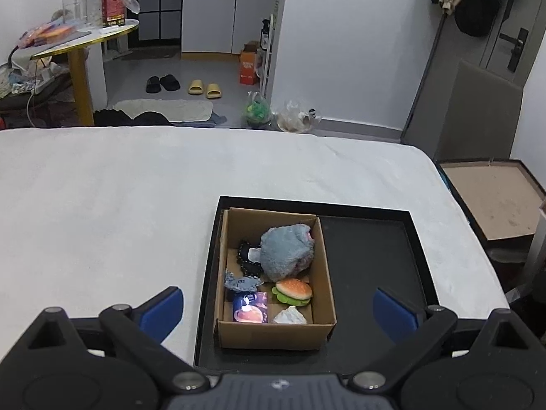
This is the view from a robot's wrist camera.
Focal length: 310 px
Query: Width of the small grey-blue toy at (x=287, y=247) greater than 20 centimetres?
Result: no
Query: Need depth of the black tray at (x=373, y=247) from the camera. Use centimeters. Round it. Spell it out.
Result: fifty-four centimetres
